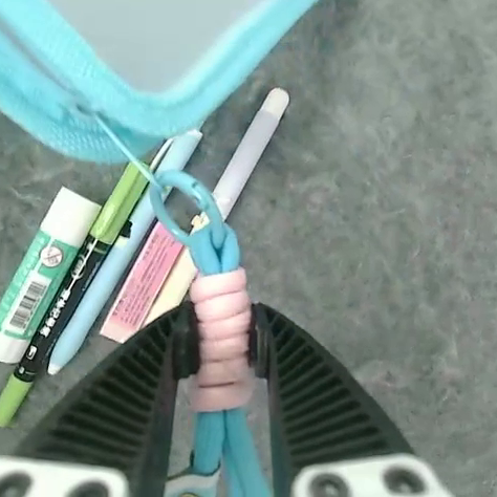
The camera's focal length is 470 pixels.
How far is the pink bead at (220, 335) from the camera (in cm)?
12.6
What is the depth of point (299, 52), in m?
0.248
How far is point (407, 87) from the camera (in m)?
0.261
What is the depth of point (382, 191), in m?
0.260
